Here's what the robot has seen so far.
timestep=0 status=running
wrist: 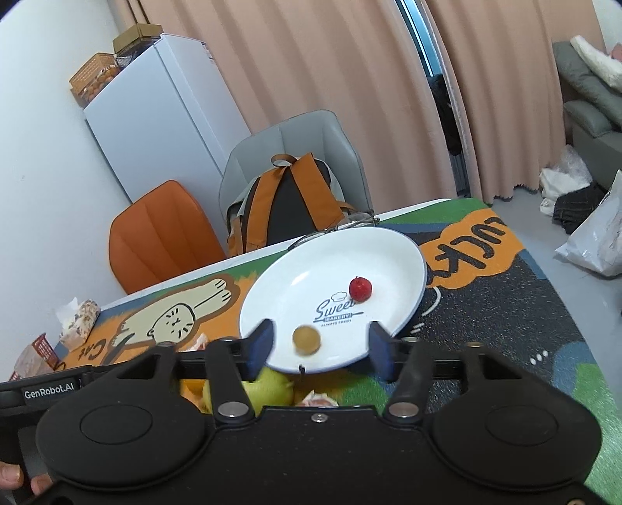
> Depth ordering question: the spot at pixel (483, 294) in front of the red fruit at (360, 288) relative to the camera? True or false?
True
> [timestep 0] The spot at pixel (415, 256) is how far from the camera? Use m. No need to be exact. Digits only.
0.28
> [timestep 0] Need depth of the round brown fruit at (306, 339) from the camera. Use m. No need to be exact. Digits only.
0.27
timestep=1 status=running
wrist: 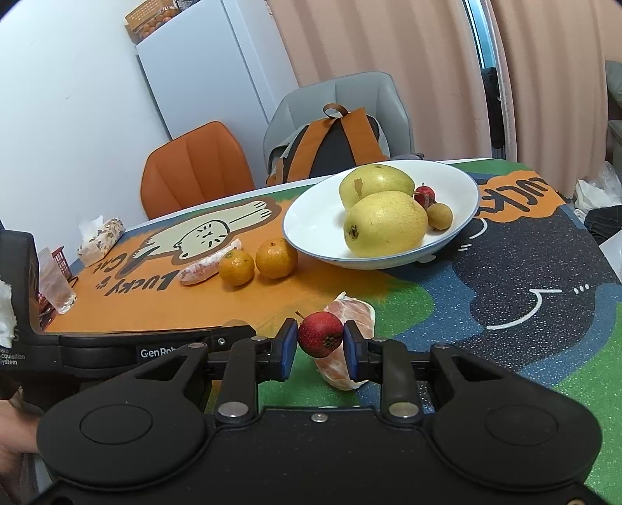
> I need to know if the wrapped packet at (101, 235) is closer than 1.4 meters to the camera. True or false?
True
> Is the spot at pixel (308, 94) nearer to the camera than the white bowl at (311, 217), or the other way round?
white bowl at (311, 217)
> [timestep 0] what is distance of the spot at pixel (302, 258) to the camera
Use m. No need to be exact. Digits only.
0.37
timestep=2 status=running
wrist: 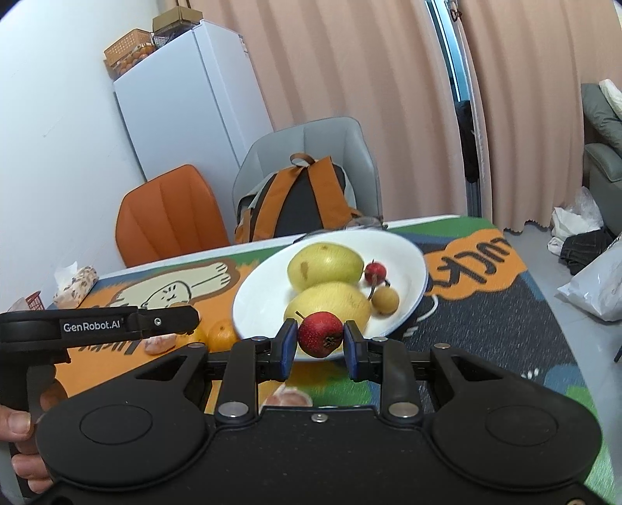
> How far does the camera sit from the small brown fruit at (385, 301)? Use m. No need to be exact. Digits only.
0.26
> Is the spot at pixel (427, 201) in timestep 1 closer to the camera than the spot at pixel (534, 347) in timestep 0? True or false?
False
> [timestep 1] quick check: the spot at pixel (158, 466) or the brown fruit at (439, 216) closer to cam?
spot at pixel (158, 466)
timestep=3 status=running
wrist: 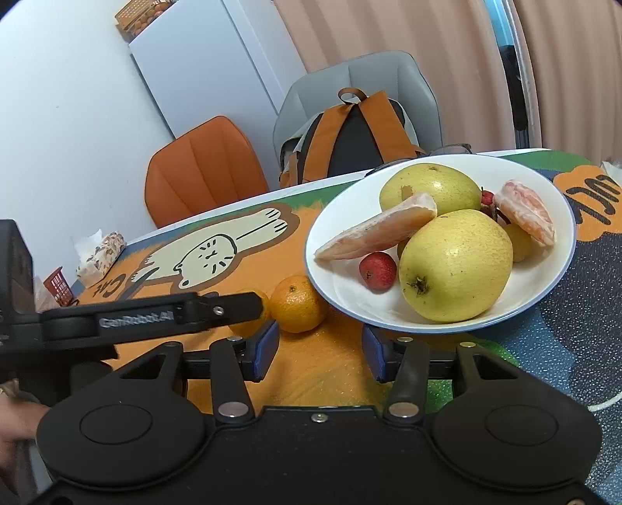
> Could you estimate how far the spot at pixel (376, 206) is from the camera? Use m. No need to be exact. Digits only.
0.26
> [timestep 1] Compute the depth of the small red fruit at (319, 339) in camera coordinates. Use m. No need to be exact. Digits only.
0.13
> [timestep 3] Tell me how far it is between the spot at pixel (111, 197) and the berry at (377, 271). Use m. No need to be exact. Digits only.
1.02
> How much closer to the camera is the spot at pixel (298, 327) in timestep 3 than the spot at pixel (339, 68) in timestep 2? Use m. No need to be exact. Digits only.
1.00
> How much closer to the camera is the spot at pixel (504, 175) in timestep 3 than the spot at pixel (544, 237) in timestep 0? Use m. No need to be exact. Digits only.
0.92
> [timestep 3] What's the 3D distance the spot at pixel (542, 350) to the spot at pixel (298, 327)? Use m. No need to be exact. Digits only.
0.16
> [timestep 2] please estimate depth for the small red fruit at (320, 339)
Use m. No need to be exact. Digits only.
0.13
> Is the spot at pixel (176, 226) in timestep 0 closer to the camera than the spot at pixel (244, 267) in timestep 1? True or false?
False
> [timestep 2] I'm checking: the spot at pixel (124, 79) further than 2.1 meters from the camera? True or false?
False
